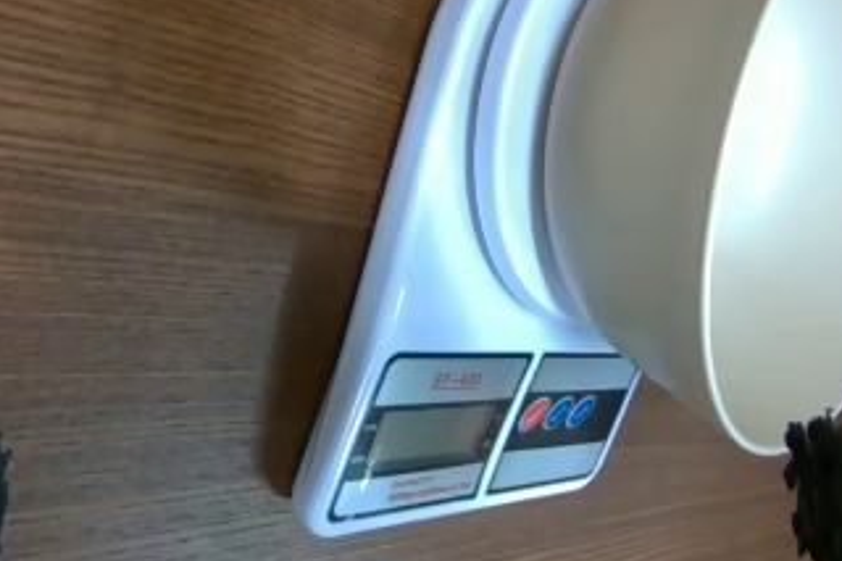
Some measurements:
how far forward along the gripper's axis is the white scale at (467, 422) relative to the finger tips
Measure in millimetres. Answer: 139
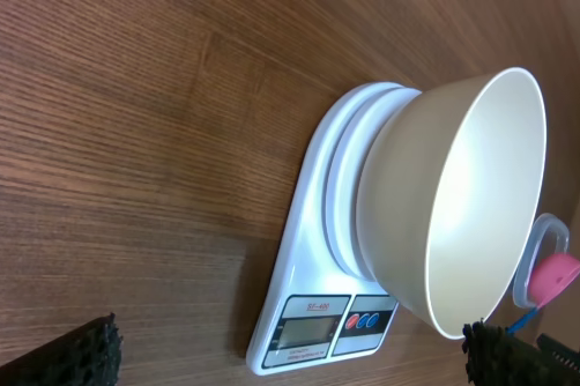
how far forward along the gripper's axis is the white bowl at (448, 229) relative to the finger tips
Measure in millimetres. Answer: 198
